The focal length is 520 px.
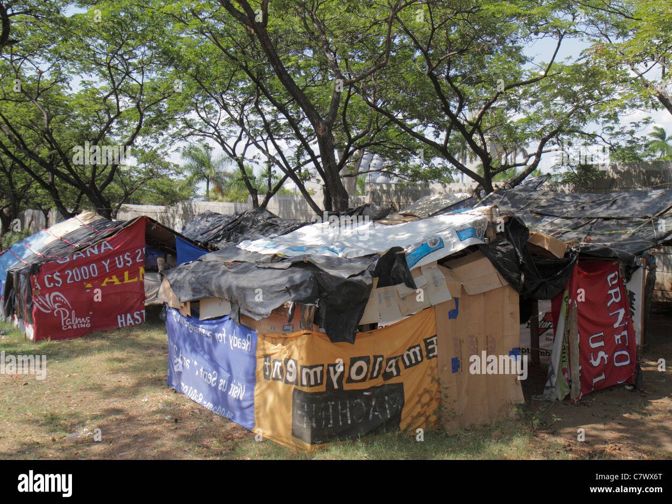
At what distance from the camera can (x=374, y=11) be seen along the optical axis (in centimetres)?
1224

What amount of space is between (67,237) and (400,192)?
10495 millimetres

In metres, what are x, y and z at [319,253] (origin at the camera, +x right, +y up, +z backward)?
(-0.23, -0.03, -7.24)

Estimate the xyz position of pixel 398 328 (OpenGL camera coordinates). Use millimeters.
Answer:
(765, -933, -6395)

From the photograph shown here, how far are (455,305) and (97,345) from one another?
7.89m

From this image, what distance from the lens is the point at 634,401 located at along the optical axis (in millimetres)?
8024

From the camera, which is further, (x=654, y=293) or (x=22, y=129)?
(x=22, y=129)

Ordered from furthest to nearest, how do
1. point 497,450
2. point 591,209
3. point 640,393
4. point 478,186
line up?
point 478,186, point 591,209, point 640,393, point 497,450

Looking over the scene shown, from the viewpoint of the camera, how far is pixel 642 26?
10482mm

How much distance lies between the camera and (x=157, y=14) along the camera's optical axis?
1411 cm

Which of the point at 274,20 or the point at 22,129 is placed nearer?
the point at 274,20

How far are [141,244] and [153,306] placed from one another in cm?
263

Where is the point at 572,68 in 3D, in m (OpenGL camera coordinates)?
(6.08, 4.71, -13.33)

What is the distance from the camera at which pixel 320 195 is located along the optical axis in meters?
23.7

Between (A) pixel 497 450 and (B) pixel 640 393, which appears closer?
(A) pixel 497 450

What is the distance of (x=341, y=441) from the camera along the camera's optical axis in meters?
5.87

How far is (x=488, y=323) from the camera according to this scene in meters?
7.11

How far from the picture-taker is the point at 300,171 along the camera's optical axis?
61.0ft

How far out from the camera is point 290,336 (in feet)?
19.6

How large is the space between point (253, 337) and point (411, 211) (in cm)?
601

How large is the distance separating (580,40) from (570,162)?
3605mm

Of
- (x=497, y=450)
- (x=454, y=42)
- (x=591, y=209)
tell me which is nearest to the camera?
(x=497, y=450)

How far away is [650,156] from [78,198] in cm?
2323
